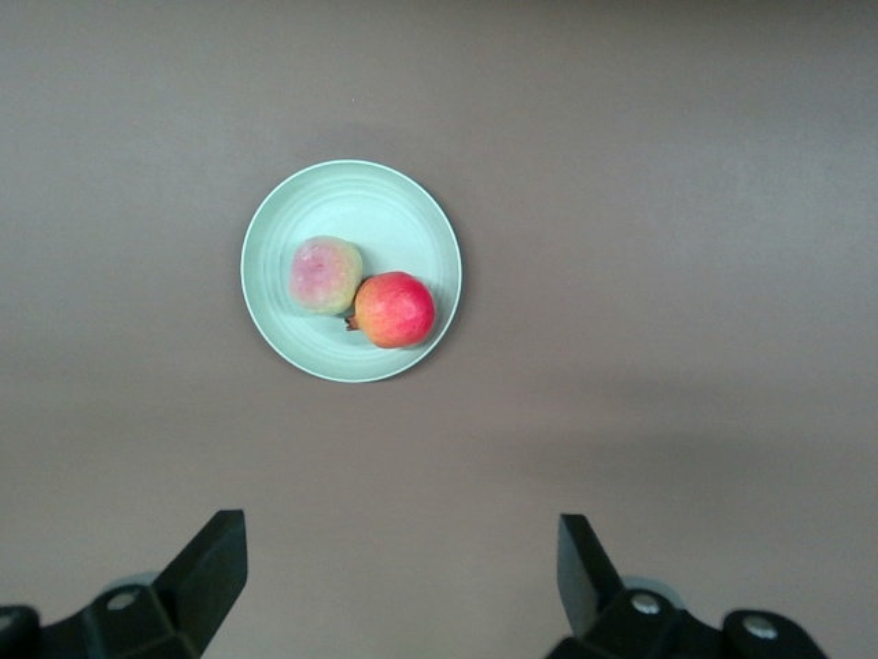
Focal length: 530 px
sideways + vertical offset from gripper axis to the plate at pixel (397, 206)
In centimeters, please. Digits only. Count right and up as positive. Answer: [-3.2, 14.3]
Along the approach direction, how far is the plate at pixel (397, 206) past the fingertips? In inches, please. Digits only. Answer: 16.0
